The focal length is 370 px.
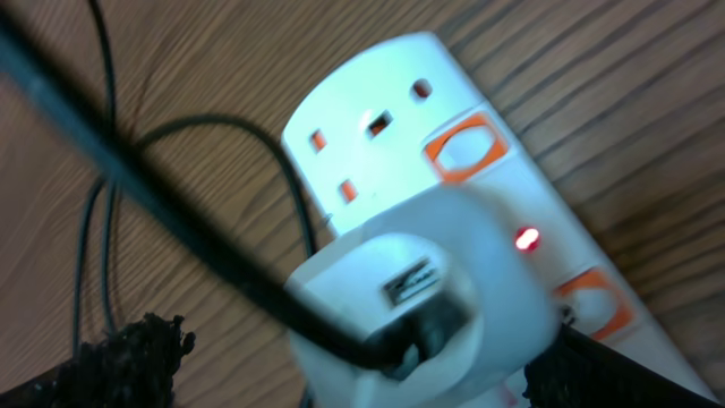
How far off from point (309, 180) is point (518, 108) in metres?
0.08

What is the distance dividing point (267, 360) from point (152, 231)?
0.362ft

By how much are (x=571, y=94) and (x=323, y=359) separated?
0.11 m

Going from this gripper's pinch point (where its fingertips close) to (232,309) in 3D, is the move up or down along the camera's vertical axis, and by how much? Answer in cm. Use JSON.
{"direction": "down", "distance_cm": 2.2}

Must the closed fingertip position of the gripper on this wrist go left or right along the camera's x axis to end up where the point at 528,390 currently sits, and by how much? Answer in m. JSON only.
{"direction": "right", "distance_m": 0.047}

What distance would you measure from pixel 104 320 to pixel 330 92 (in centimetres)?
23.7

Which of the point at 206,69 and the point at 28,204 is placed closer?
the point at 206,69

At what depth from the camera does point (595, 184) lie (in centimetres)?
11.6

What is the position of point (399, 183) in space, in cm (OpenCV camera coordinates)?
(1.3, -0.6, 12.0)

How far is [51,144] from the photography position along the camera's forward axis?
282 millimetres

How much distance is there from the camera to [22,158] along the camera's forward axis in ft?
1.00

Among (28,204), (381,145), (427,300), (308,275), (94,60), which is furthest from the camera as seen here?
(28,204)

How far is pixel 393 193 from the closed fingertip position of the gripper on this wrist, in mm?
47

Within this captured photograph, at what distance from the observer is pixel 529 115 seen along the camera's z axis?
125 millimetres

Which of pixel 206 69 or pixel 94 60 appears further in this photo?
pixel 94 60

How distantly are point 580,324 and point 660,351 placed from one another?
0.76 inches

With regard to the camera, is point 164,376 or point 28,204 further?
point 28,204

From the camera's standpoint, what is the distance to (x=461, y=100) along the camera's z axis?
0.12 m

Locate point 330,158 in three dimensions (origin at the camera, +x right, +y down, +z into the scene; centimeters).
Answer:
(-1.1, -1.6, 13.3)

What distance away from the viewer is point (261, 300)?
0.04 m

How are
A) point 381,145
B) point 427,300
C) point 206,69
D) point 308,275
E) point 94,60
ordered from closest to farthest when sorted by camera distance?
point 427,300
point 308,275
point 381,145
point 206,69
point 94,60

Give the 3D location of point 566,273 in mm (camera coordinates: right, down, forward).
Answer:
(57, 20, 100)

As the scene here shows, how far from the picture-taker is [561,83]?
0.12 m

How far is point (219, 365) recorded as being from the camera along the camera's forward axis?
0.20 meters

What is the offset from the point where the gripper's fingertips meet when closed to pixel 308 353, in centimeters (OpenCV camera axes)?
(-1.3, 0.5, 0.2)

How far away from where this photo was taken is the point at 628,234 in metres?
0.11

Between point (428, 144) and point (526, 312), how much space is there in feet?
0.19
